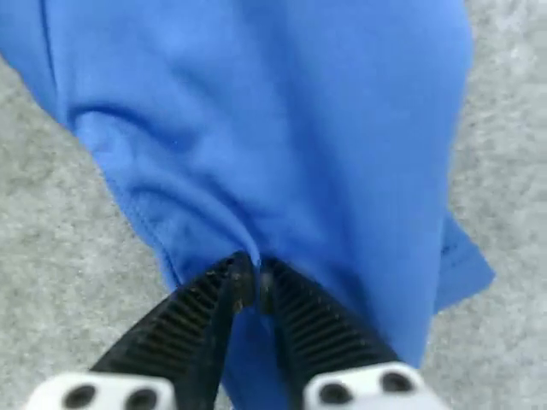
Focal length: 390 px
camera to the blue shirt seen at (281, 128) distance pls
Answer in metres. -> 0.127m.
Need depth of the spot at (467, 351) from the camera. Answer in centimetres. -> Estimated at 17.3cm.
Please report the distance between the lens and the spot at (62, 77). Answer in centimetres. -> Roughly 11.9cm from the viewpoint.
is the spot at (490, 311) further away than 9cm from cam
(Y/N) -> Y
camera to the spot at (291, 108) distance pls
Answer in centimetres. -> Its depth is about 12.4cm.
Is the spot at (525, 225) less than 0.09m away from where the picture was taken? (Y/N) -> N
